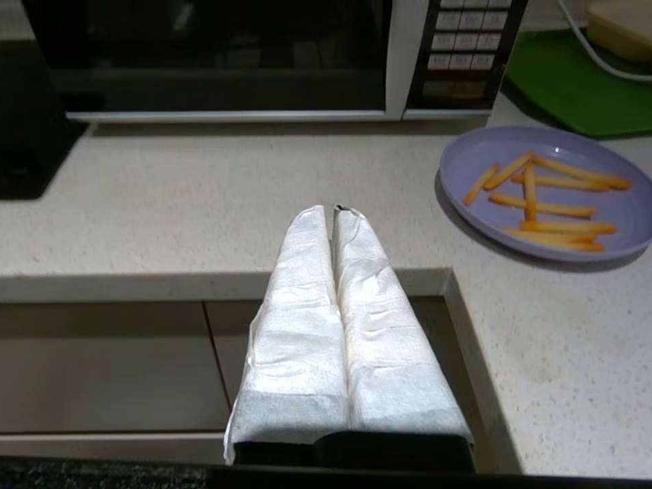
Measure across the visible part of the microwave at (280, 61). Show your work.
Actual size ~ 46.2 cm
Edges: (46, 61), (506, 61)
Apparent size = 506 - 46 = 460 px
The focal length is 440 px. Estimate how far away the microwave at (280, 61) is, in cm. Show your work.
Depth = focal length * actual size / apparent size = 440 * 46.2 / 460 = 44.2 cm
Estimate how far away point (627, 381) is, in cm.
28.7
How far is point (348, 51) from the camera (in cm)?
43.7
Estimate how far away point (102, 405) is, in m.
0.568
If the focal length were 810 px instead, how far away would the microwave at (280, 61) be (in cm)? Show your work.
Depth = focal length * actual size / apparent size = 810 * 46.2 / 460 = 81.4 cm
